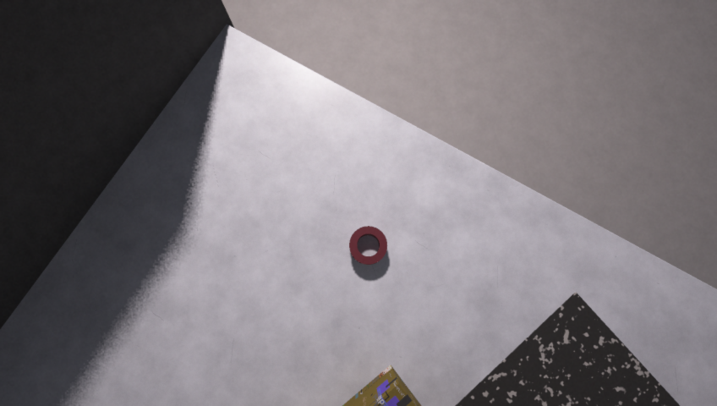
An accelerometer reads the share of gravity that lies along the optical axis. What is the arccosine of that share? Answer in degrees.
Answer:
12 deg
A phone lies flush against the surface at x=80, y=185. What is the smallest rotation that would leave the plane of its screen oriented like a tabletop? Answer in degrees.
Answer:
90 deg
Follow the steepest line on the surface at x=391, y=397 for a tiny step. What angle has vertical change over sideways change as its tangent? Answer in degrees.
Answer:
1 deg
